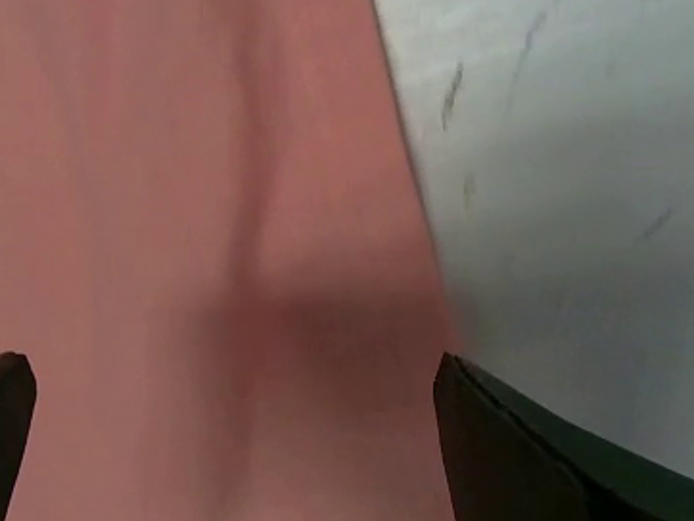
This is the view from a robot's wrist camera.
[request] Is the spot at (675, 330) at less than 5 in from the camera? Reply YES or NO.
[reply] NO
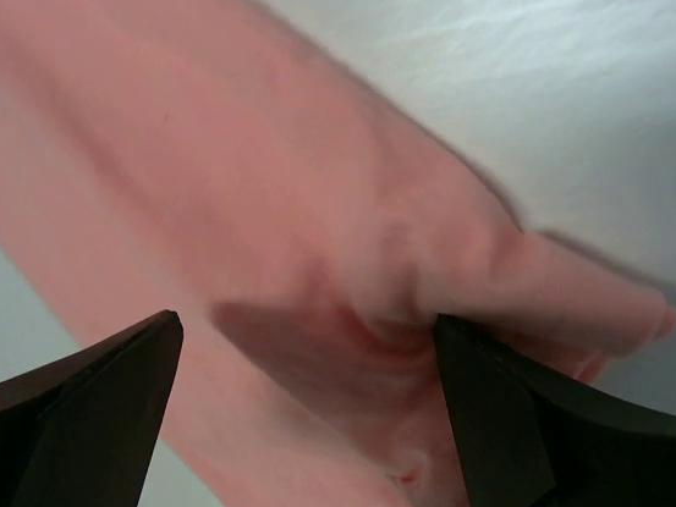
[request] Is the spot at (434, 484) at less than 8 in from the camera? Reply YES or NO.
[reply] YES
